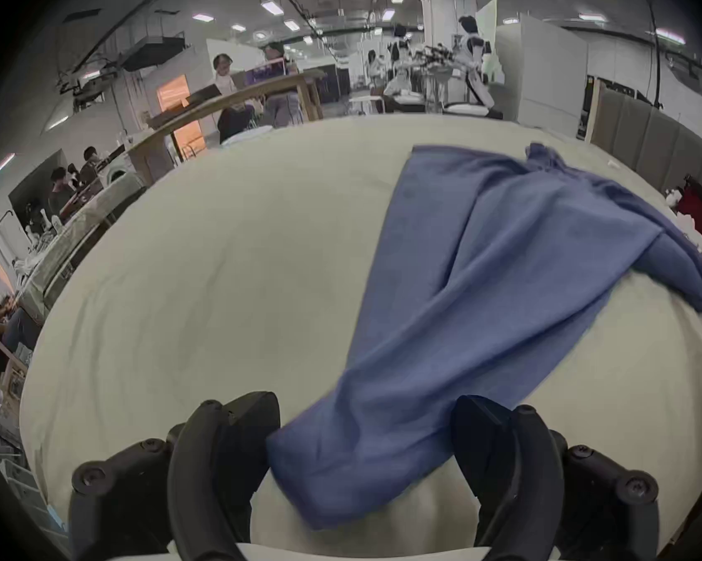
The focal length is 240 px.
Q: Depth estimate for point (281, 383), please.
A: 12.2 centimetres
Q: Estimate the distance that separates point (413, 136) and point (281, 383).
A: 51.1 centimetres
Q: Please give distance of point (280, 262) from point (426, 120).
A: 67.7 centimetres
